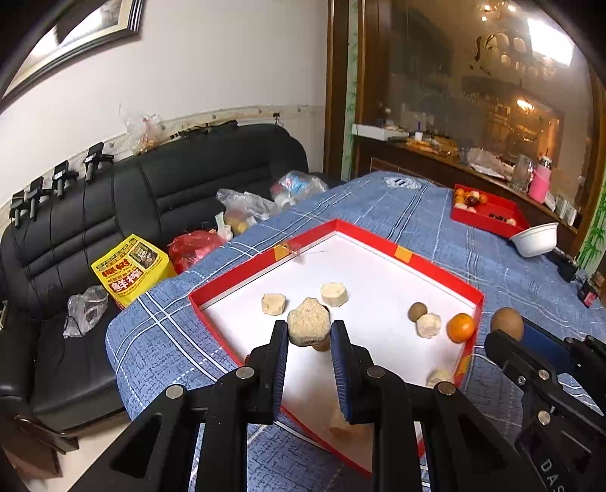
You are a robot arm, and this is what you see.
<question>depth check: the black sofa at pixel [131, 204] vs the big red tray at pixel [435, 267], which is farther</question>
<answer>the black sofa</answer>
<question>Give the 3D distance separating the big red tray at pixel [435, 267] and the black sofa at pixel [131, 204]. Measure in meters. Round it.</question>
<answer>1.08 m</answer>
<question>Estimate how far the pale rough chunk at pixel [308, 327] lies from the point at [459, 122] in the physical scene. Measure in meters. Round it.</question>
<answer>1.24 m</answer>
<question>Does the point at [411, 188] lie farther from the camera than the pale rough chunk at pixel [308, 327]? Yes or no?</question>
<answer>yes</answer>
<question>What is the depth value of the point at [406, 116]? Measure in meters. Round it.</question>
<answer>0.97 m</answer>
<question>Compare the point at [451, 207] with the point at [287, 414]: which one is closer to the camera?</question>
<answer>the point at [287, 414]</answer>
<question>What is the distance between the camera and the point at [223, 102]? Measure in meters. Round it.</question>
<answer>1.01 m</answer>
<question>Estimate depth: the point at [198, 351]. Measure in meters. Round it.</question>
<answer>0.20 m</answer>
